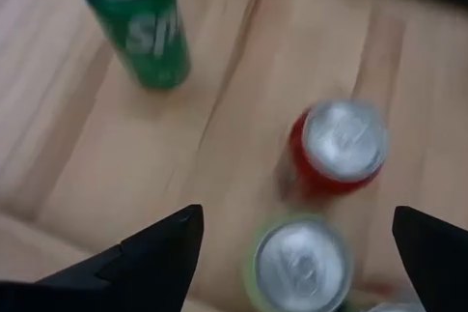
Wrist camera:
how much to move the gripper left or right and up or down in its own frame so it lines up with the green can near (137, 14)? left by 4.3 inches / up by 3.3 inches
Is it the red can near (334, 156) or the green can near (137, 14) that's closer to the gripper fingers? red can
